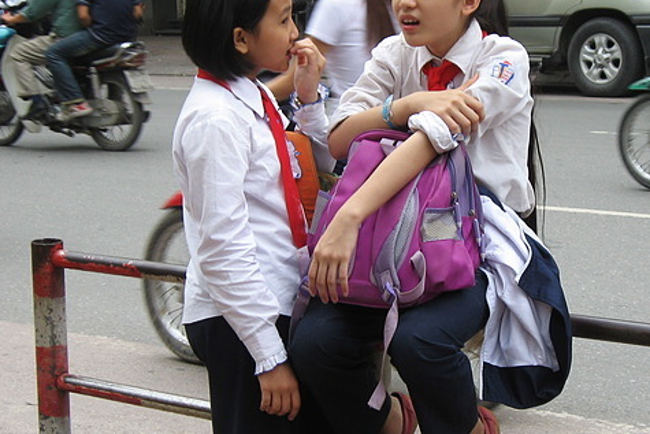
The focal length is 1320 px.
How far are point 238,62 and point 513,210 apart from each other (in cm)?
65

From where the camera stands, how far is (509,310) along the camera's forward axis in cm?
255

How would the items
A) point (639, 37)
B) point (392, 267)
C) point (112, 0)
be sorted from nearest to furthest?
point (392, 267) → point (112, 0) → point (639, 37)

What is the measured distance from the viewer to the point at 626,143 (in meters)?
8.84

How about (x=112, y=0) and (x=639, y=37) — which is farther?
(x=639, y=37)

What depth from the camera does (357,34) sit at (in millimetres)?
4807

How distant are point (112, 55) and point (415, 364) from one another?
8.77 m

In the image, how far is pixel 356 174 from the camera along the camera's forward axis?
8.41ft

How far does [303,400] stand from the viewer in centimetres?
268

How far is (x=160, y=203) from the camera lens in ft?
28.7

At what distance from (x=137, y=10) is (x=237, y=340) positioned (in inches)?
340

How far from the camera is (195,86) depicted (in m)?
2.73

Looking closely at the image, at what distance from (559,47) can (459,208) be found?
11927 millimetres

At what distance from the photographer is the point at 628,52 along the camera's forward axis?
44.1ft

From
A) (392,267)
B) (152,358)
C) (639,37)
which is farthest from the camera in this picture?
(639,37)

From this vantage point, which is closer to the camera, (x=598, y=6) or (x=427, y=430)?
(x=427, y=430)

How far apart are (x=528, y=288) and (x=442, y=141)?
13.1 inches

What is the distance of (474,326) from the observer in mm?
2503

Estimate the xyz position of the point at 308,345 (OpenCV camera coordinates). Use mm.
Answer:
(-30, 242, 2502)

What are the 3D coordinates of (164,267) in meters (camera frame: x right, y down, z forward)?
(-0.36, 0.11, 3.00)

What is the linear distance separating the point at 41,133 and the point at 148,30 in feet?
44.5

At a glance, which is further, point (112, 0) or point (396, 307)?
point (112, 0)

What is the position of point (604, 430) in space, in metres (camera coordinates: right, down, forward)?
(0.94, 0.72, 4.41)
